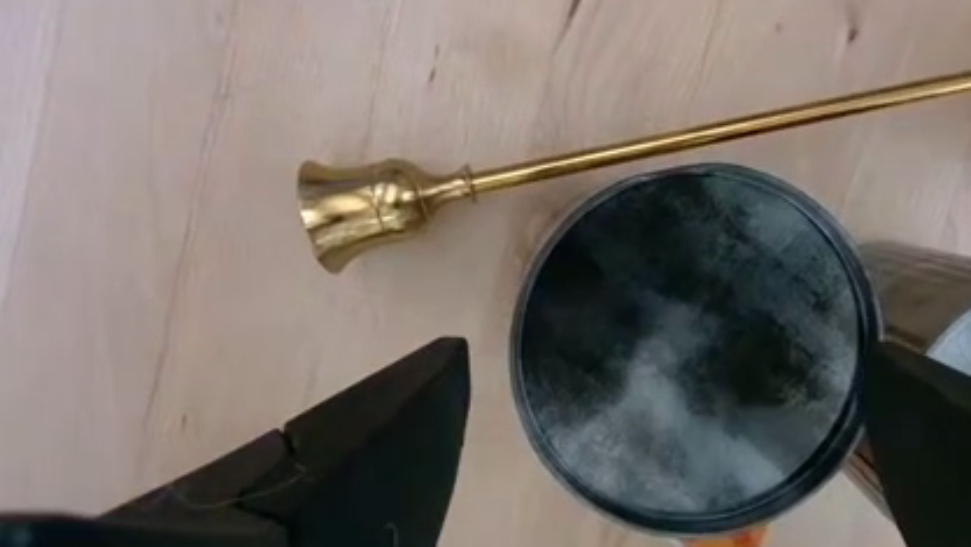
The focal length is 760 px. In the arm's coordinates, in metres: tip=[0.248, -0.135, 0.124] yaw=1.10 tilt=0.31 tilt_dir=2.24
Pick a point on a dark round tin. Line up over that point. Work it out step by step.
Dark round tin: pixel (695, 341)
Where the gripper would land: (610, 319)
Offset right in the image: about 0.017 m
Offset up in the image: about -0.005 m
Image right, in the arm's axes = (cos(yaw), sin(yaw)) = (cos(1.10), sin(1.10)) = (0.454, 0.891)
Image up, in the arm's axes = (-sin(yaw), cos(yaw)) = (-0.891, 0.454)
Move = offset right * image right + offset up * image up = 0.017 * (0.454, 0.891) + (-0.005) * (-0.891, 0.454) = (0.012, 0.013) m
Goal = tip + move = (0.248, -0.135) + (0.012, 0.013) = (0.260, -0.122) m
Length of the move = sqrt(0.012^2 + 0.013^2) = 0.018 m
Lined up before the move (within 0.02 m)? 0.018 < 0.02, so yes
